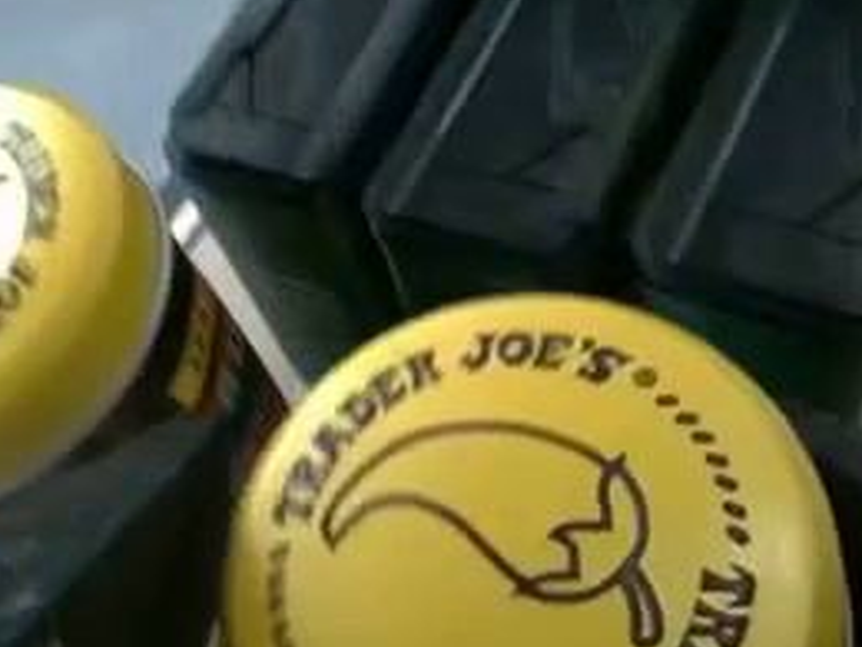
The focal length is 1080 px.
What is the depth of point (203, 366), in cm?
13.3
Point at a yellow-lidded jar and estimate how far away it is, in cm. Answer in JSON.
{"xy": [538, 575], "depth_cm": 7.6}
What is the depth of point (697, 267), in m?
0.12
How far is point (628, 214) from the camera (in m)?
0.14
